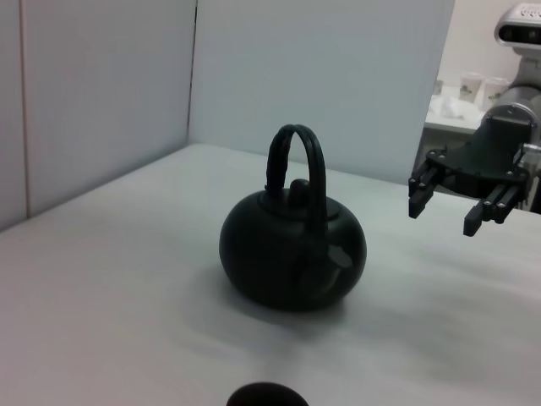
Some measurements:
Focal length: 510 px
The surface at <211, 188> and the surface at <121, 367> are 39 cm apart.
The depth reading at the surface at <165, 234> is 58 cm.
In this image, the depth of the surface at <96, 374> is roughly 36 cm.
